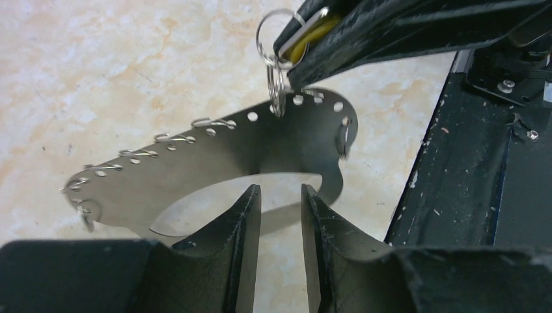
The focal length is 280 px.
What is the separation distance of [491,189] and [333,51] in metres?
0.205

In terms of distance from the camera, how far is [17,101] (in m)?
0.228

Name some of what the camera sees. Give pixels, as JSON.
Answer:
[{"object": "keyring", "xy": [276, 91]}]

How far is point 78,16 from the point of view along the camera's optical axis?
0.290 metres

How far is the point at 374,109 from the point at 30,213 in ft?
0.887

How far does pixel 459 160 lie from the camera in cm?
22.8

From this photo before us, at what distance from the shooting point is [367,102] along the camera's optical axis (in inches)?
10.09

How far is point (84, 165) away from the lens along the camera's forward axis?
0.203 m

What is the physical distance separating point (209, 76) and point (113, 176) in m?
0.149

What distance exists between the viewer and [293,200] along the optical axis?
0.660 ft

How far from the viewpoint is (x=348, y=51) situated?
8.9 cm

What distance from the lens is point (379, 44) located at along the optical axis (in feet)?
0.309

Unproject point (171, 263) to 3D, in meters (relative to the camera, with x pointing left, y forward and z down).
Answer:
(0.015, 0.038, 0.015)

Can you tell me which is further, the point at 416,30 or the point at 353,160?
the point at 353,160

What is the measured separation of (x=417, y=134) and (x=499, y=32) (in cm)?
15.4

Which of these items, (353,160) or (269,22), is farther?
(269,22)

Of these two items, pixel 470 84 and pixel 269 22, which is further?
pixel 269 22

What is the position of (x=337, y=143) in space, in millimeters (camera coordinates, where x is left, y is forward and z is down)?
(-29, 144, -7)
